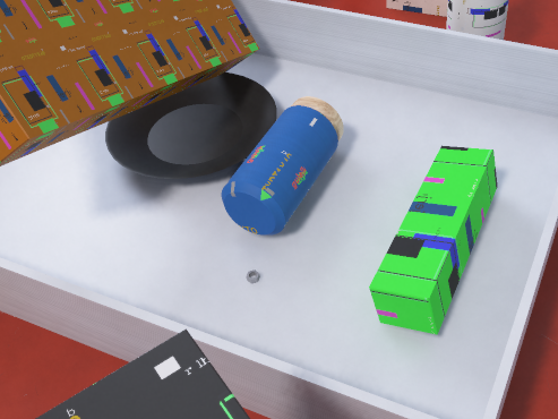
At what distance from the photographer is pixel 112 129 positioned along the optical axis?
68.5cm

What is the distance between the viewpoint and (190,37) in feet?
2.069

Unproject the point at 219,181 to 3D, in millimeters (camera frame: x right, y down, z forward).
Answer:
(-55, -26, 641)

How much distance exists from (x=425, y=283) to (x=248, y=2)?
1.351 ft

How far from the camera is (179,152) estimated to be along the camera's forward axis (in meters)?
0.671

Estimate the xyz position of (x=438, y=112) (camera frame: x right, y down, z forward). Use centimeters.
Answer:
(16.3, -9.9, 67.4)

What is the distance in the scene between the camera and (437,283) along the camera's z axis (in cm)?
46.8

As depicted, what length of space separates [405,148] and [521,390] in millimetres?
268

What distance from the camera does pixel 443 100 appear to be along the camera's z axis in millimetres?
688

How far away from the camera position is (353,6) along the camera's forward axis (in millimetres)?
845

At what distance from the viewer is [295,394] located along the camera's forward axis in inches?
16.58

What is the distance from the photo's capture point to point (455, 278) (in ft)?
1.651

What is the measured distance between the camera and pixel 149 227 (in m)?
0.610

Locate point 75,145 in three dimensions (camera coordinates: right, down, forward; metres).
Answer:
(-0.203, -0.064, 0.704)
